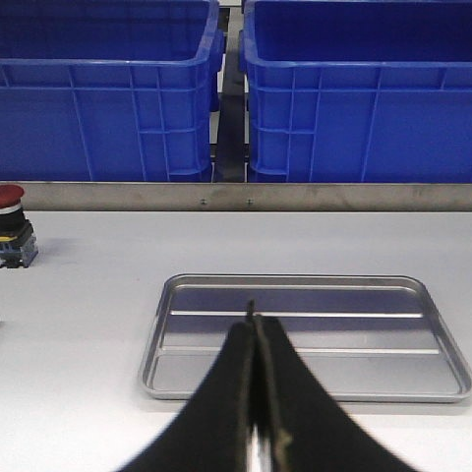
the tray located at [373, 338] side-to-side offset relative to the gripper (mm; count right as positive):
+98
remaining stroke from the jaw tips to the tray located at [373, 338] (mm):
228
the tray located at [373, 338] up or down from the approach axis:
down
